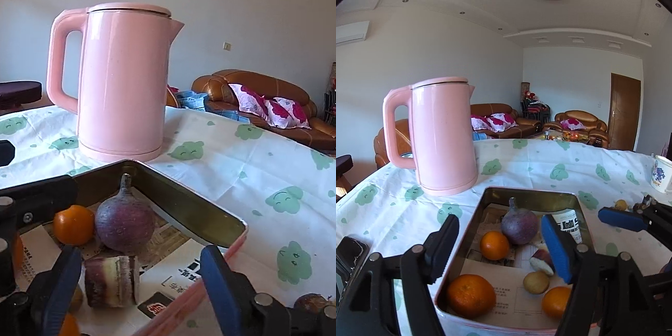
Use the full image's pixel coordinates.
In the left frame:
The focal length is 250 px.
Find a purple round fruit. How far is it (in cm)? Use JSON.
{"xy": [124, 220], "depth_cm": 18.7}
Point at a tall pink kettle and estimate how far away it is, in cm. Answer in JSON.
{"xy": [122, 84], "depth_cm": 31.4}
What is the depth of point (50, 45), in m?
0.320
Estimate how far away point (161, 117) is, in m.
0.363
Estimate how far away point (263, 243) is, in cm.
23.5
